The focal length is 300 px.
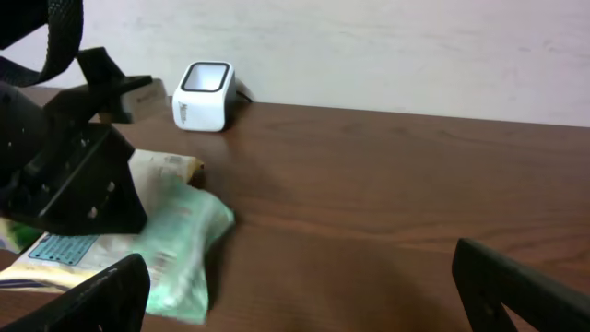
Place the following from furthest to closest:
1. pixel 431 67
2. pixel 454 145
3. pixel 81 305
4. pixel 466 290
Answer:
pixel 431 67, pixel 454 145, pixel 466 290, pixel 81 305

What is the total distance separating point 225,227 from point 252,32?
14.92 inches

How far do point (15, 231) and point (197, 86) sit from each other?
0.30m

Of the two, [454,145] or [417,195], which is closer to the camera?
[417,195]

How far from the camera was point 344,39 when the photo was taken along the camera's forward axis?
0.51m

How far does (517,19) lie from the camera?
0.46 m

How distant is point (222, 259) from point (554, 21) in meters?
0.58

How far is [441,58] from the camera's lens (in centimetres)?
50.1

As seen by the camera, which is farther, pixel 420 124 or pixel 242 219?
pixel 420 124

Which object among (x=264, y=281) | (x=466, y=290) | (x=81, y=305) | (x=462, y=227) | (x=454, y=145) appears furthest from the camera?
(x=454, y=145)

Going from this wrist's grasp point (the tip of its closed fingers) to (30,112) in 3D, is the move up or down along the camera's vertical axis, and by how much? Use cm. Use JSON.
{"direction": "up", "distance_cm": 6.4}

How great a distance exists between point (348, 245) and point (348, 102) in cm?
34.0

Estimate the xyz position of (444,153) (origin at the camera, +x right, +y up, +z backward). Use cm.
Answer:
(22.6, 1.7, -44.1)

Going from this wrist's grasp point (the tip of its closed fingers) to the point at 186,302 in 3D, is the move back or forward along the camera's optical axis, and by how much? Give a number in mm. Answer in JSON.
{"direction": "forward", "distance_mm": 128}

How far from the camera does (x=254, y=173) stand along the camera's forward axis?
400mm

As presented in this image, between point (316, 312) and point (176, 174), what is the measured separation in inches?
7.79

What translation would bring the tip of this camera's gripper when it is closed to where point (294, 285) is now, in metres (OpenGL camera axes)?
(0.002, -0.071, -0.168)

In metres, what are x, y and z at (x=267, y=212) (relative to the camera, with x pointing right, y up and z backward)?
(-0.028, -0.054, -0.339)

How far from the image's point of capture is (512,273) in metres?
0.07

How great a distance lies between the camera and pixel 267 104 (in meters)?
0.59

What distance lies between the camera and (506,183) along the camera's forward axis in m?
0.38

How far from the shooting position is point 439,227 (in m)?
0.32

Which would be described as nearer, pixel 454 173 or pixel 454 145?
pixel 454 173

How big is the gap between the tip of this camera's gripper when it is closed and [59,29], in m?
0.16

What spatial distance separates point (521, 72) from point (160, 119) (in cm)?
62.0

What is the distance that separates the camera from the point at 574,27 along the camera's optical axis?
44.8 cm

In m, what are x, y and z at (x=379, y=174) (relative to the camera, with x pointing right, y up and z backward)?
(0.115, -0.013, -0.397)
